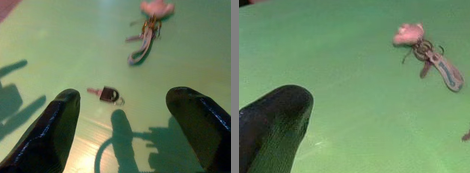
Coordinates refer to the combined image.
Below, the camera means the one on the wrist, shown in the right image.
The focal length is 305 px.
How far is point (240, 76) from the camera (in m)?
0.394
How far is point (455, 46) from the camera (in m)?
0.415
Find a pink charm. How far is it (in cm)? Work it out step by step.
Position in the image: (408, 33)
Edges: (394, 34), (423, 34)
Apparent size = 423 - 394 = 29 px
Actual size ~ 3.8 cm
Depth = focal length * actual size / apparent size = 305 * 3.8 / 29 = 40.0 cm
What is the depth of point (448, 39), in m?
0.426
